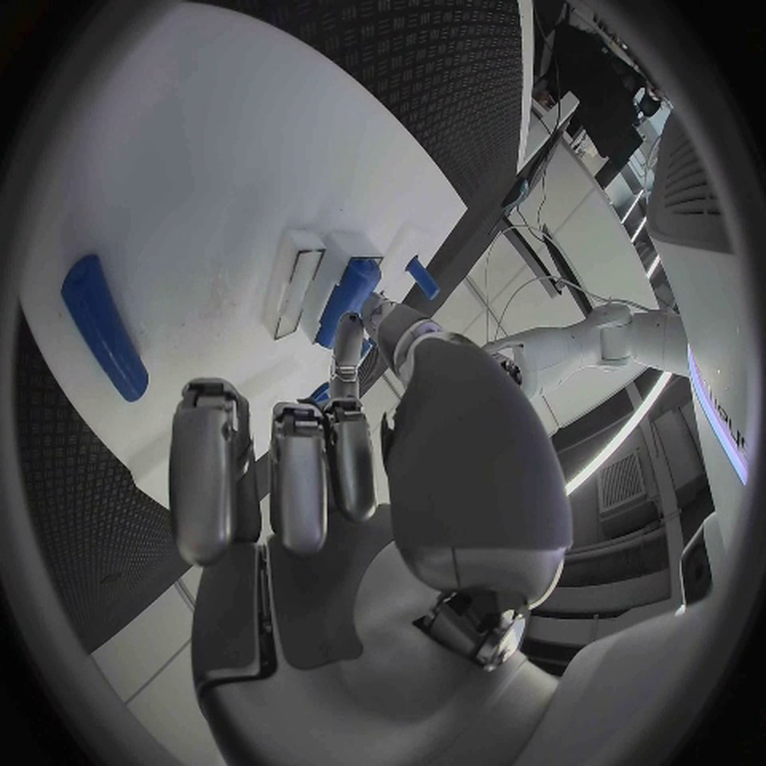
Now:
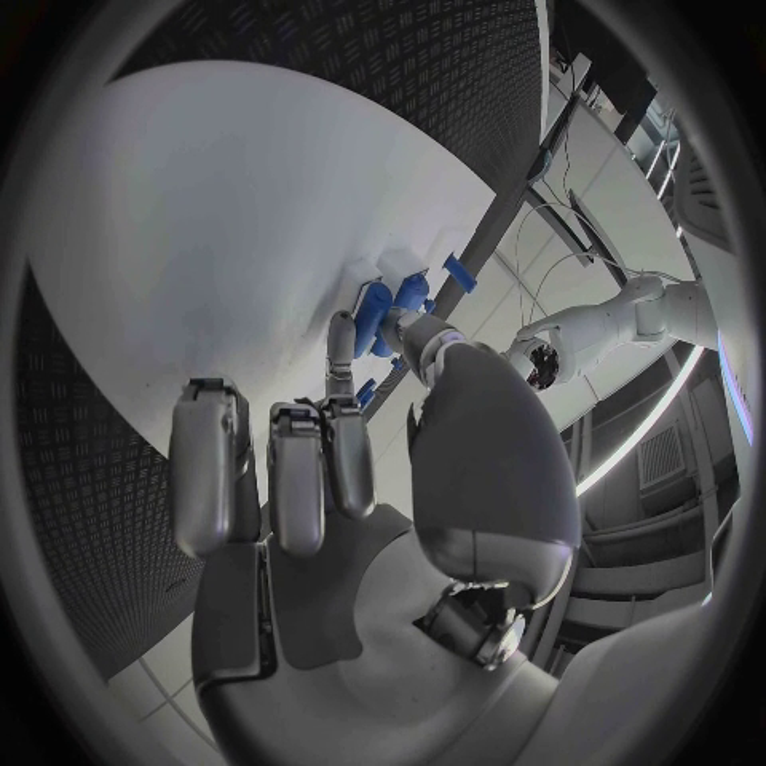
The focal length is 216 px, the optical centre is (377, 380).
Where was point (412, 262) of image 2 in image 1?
[365, 247]
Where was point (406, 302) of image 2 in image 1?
[353, 285]
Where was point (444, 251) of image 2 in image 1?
[407, 250]
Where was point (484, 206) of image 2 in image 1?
[454, 218]
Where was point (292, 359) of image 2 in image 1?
[223, 329]
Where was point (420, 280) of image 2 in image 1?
[372, 266]
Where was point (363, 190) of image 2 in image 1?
[308, 148]
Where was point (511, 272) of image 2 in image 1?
[480, 298]
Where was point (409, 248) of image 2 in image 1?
[364, 233]
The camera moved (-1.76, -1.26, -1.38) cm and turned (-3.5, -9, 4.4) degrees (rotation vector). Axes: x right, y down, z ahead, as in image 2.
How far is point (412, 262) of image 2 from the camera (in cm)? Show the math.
Same point in image 1: (365, 247)
Lens distortion: too large to triangulate
Depth ≈ 14.2 cm
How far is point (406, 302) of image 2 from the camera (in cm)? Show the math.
Same point in image 1: (353, 285)
Lens distortion: too large to triangulate
Depth ≈ 13.8 cm
